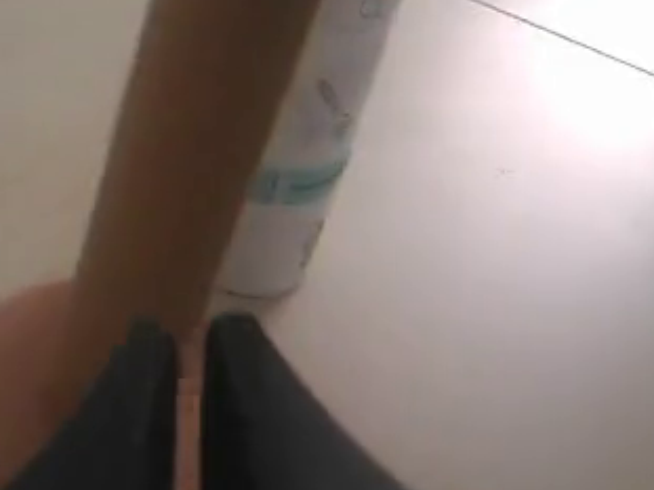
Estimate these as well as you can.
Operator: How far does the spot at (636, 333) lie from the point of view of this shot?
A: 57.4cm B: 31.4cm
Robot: A
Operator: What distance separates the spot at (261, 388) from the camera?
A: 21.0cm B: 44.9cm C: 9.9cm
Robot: C
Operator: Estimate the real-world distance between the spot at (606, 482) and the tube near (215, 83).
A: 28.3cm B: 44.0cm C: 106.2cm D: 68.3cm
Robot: A
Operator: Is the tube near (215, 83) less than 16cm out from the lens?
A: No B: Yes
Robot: A
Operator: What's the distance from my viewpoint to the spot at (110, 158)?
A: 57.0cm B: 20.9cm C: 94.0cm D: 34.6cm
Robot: D
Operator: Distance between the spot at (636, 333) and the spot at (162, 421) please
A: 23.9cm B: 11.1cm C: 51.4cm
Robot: C
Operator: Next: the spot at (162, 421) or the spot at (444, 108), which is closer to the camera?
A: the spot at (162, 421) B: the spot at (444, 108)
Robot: A
